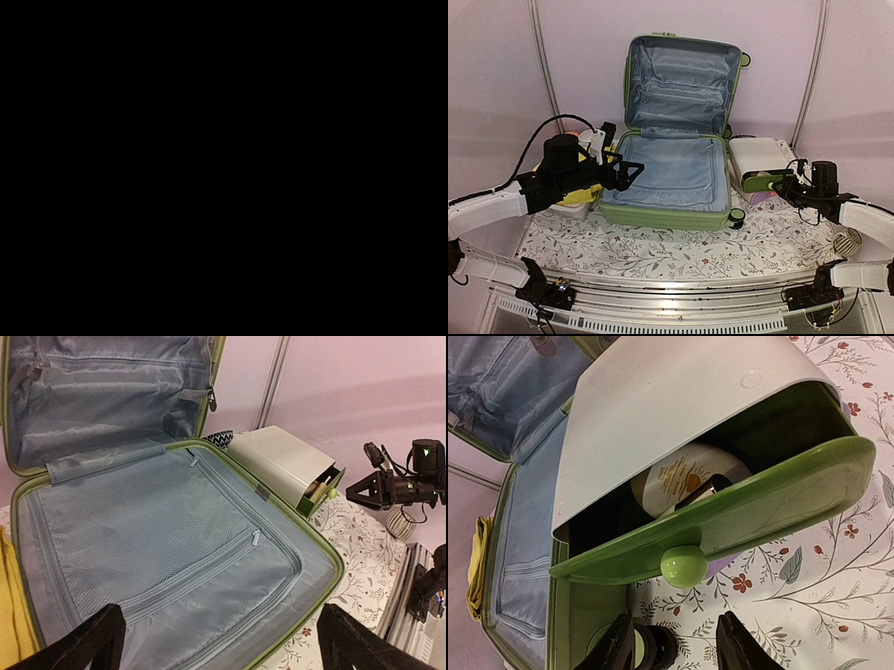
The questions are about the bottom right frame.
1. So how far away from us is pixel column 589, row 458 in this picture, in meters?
~0.142 m
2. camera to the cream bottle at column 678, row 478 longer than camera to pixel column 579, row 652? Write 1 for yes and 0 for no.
0
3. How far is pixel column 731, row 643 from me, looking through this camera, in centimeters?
~7.0 cm
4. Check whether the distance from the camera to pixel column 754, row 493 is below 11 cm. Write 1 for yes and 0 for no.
1
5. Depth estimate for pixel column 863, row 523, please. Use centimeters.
~15.2 cm
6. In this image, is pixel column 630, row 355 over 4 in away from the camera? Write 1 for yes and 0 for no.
1
